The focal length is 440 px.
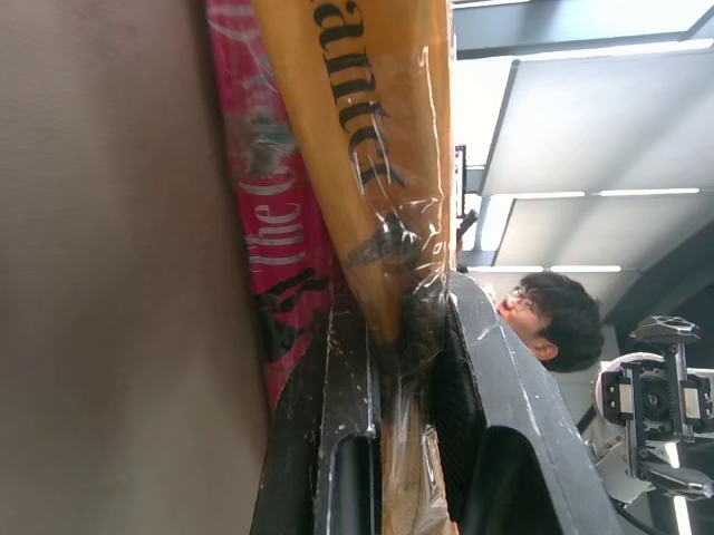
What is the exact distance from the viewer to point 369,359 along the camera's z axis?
0.216 feet

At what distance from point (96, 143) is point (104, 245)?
1.8cm

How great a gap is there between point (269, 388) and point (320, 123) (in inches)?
3.51

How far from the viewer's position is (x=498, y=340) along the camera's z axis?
0.067 metres

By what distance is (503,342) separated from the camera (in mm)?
67

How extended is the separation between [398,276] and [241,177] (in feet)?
0.163

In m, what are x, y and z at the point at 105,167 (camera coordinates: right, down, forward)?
(-0.045, -0.018, 0.077)

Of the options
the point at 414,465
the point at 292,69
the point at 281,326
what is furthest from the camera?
the point at 281,326

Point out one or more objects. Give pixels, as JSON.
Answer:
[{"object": "person", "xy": [547, 324]}]

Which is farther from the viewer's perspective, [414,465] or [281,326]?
[281,326]

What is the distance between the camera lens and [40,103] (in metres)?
0.067

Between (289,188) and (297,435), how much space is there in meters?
0.054

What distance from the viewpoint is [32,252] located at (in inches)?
2.63

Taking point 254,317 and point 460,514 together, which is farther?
point 254,317

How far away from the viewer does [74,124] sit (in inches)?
2.84

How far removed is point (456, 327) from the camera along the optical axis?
6.9 cm

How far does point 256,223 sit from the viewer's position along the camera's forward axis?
0.101m

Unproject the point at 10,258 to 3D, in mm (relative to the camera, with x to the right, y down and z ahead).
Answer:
(-51, -2, 64)
